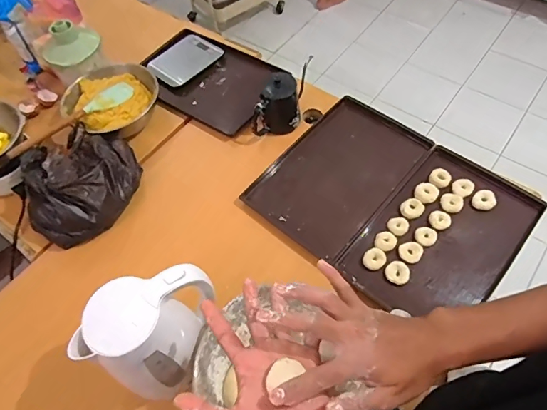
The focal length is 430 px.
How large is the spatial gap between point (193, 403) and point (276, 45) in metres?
2.05

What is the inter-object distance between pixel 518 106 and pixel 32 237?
1.93 m

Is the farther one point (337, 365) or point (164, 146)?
point (164, 146)

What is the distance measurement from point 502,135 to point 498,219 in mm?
1165

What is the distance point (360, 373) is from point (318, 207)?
514 mm

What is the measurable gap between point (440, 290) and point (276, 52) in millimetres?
1709

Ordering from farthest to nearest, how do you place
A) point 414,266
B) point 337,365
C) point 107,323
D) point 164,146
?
point 164,146, point 414,266, point 107,323, point 337,365

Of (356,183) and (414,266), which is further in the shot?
(356,183)

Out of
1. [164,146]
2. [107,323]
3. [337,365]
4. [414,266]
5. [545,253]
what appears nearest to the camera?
[337,365]

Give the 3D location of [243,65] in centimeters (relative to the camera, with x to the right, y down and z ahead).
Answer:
(-7.4, -35.3, 108.0)

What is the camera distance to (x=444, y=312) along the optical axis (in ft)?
1.40

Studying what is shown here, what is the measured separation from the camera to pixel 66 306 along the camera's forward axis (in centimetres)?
81.2

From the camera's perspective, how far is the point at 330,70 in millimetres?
2008

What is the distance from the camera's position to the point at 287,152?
93.0 centimetres

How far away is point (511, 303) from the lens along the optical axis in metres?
0.41

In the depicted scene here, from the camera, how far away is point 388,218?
2.759ft

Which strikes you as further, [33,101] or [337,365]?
[33,101]

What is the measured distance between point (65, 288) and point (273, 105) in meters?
0.56

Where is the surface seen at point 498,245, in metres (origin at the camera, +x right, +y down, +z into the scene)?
(0.424, 0.076, 0.807)

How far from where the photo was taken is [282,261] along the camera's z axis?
2.742ft

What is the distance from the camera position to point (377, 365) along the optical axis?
389mm

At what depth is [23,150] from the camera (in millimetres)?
865

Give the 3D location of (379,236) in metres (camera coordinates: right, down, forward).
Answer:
(0.204, 0.060, 0.823)
